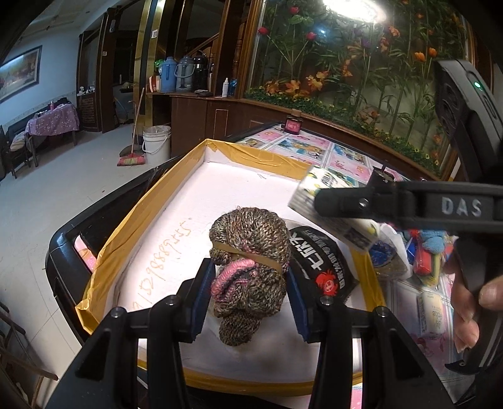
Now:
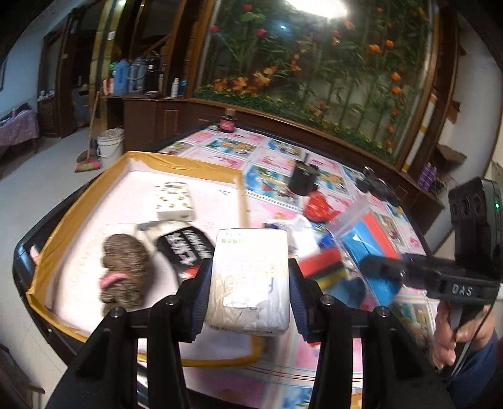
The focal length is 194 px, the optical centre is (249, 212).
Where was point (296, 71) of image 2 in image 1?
[347, 77]
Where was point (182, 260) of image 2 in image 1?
[313, 264]
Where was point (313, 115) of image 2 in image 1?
[365, 123]
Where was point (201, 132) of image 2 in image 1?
[268, 131]
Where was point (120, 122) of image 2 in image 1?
[167, 119]
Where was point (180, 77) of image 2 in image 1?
[230, 78]
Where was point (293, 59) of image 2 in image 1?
[344, 64]
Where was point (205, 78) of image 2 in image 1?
[255, 80]
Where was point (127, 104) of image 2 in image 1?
[175, 101]
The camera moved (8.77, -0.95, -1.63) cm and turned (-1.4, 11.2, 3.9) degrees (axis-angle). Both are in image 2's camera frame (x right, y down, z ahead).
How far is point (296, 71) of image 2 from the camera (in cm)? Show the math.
Same point in image 1: (347, 77)
Lens distortion: too large to triangulate
Depth ≈ 107.8 cm
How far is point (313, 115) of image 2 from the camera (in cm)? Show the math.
Same point in image 1: (365, 123)
Lens distortion: too large to triangulate
Depth ≈ 124.5 cm
